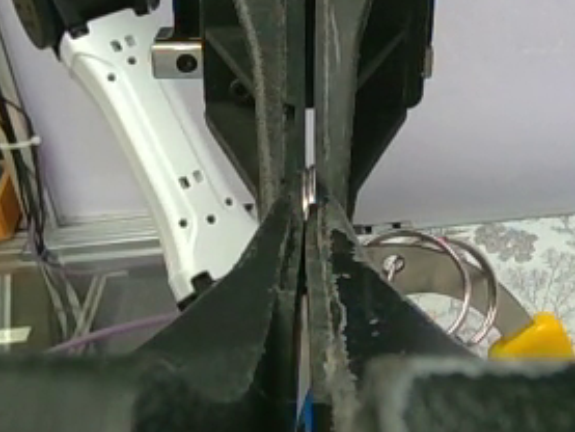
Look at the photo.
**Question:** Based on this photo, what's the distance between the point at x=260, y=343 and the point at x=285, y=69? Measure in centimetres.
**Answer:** 9.1 centimeters

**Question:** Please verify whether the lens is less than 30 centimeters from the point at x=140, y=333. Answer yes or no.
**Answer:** No

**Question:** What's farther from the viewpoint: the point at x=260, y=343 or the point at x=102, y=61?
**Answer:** The point at x=102, y=61

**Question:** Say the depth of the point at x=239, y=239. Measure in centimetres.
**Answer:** 53.8 centimeters

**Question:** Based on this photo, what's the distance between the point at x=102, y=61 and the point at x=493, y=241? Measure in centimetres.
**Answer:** 42.0 centimeters

